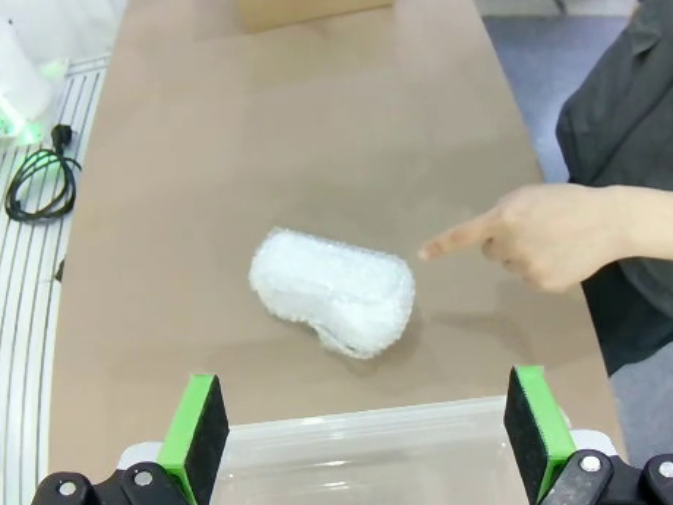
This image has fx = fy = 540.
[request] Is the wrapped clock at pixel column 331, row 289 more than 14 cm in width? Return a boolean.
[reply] False
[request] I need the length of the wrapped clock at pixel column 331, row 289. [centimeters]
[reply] 15.4 cm
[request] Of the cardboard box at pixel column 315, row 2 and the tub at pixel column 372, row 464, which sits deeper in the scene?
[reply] The cardboard box
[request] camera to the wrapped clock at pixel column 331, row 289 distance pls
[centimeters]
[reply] 47.0 cm
